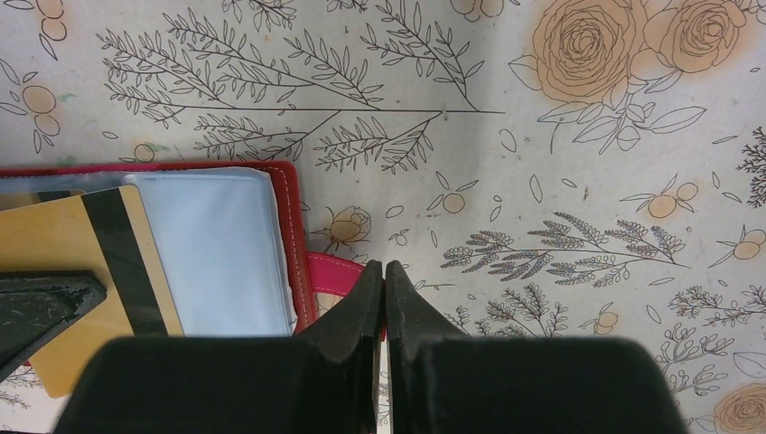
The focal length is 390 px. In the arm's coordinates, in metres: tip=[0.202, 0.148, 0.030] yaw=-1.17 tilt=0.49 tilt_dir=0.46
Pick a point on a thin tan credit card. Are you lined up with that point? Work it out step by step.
Thin tan credit card: at (78, 232)
Where the gripper would land: (387, 238)
Gap right in the picture ≈ -0.123 m
Gap up in the picture ≈ 0.013 m
Picture right, in the arm's axes = (cos(yaw), sin(yaw)) = (cos(-1.17), sin(-1.17)) = (0.390, -0.921)
Picture up, in the arm's axes = (-sin(yaw), cos(yaw)) = (0.921, 0.390)
Move = gap right · picture right + gap up · picture up = -0.123 · (0.390, -0.921) + 0.013 · (0.921, 0.390) = (-0.036, 0.118) m
New position = tip + move = (0.202, 0.148) + (-0.036, 0.118) = (0.166, 0.266) m
Length of the move = √((-0.036)² + 0.118²) = 0.123 m
Lined up (within 0.02 m)? 0.123 ≥ 0.02, so no
